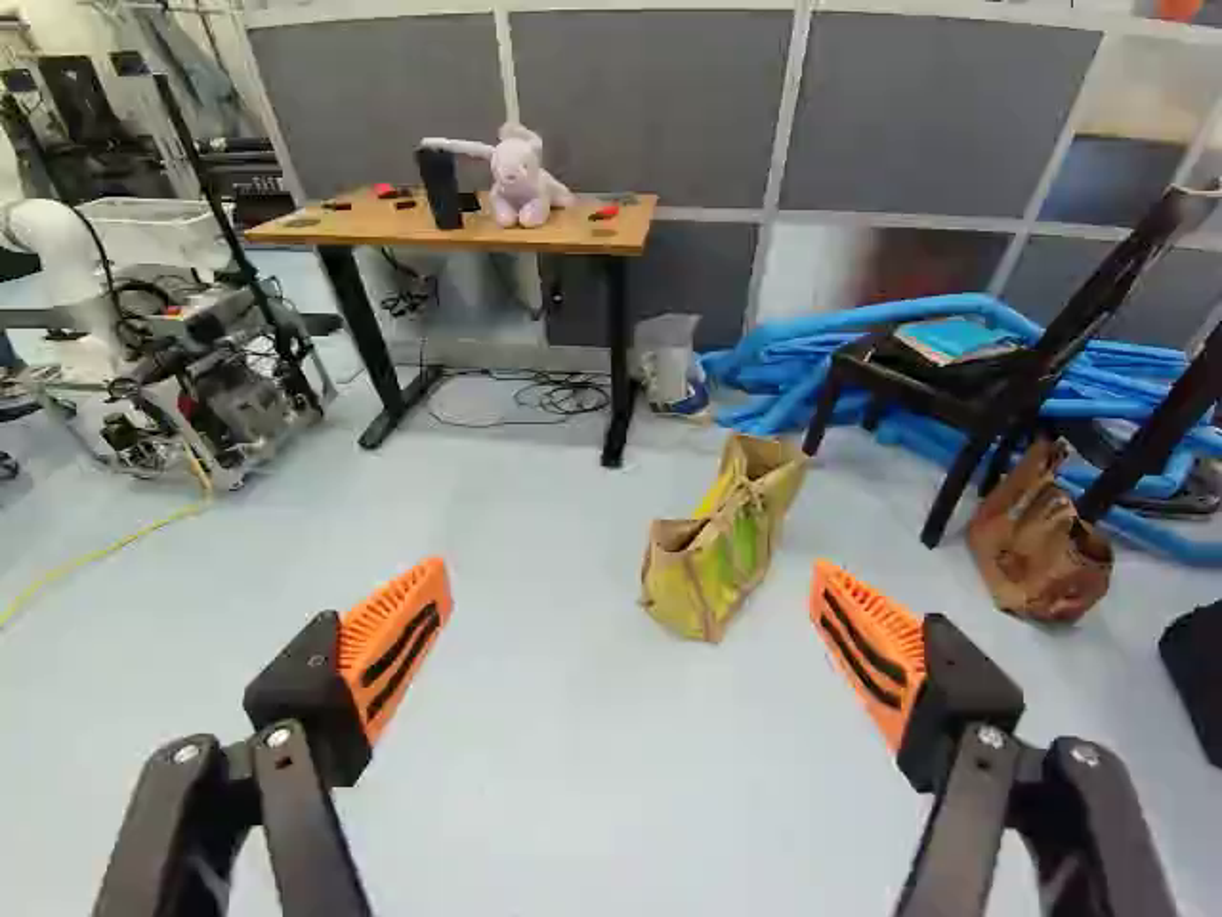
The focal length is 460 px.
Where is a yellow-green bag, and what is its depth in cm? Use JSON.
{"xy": [709, 554], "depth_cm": 99.1}
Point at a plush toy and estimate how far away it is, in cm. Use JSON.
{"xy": [522, 182], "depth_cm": 114.4}
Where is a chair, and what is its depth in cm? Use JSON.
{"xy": [917, 388], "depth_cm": 114.0}
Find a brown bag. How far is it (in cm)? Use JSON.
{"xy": [1039, 547], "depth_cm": 106.0}
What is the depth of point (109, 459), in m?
1.421
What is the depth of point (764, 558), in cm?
115.8
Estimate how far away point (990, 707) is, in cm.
8.3
